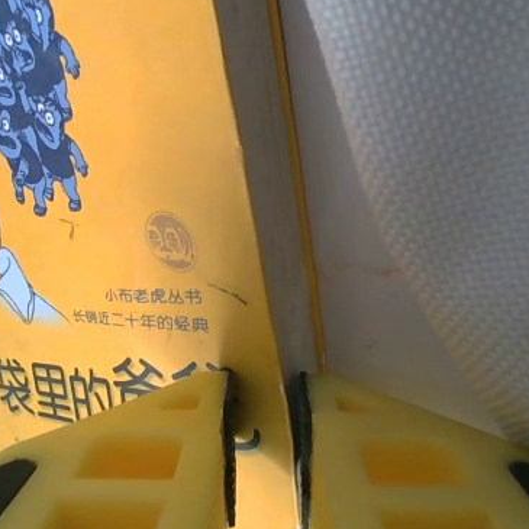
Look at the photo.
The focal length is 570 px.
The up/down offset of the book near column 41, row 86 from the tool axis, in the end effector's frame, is 4.8 cm up.
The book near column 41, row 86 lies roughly 6.3 cm from the fingertips.
